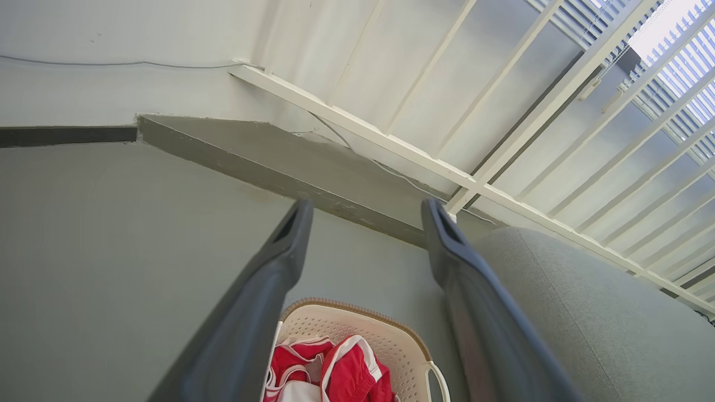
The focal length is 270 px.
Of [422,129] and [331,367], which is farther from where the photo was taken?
[422,129]

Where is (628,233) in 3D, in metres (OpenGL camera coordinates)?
(1.135, -0.172, -1.089)

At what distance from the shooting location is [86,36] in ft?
1.528

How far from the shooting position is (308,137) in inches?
38.65

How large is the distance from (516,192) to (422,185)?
0.385 m

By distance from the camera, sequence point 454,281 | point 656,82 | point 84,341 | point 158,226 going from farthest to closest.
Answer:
point 656,82 → point 158,226 → point 84,341 → point 454,281

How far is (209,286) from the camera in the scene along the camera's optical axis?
20.07 inches

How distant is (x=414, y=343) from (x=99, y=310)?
1.701ft

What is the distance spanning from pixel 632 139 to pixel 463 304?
4.044 feet

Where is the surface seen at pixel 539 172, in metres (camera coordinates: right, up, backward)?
(0.696, 0.075, -1.027)

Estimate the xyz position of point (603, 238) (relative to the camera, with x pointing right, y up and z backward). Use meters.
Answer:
(1.045, -0.196, -1.119)

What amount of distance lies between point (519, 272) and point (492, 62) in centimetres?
70.9

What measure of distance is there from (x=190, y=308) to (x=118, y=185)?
0.321 metres

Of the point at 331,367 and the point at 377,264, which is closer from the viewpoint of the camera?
the point at 331,367

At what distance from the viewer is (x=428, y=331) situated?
68.4 cm

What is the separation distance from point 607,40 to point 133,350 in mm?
1233

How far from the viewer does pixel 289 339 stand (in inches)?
18.08

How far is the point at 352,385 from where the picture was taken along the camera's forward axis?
0.414m

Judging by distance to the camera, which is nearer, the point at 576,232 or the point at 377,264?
the point at 377,264

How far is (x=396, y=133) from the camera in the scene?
105.5 cm

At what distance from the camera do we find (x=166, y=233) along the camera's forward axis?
541 mm

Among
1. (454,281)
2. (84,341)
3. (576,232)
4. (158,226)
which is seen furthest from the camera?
(576,232)

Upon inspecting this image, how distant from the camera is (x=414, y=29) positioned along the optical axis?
86.6 centimetres
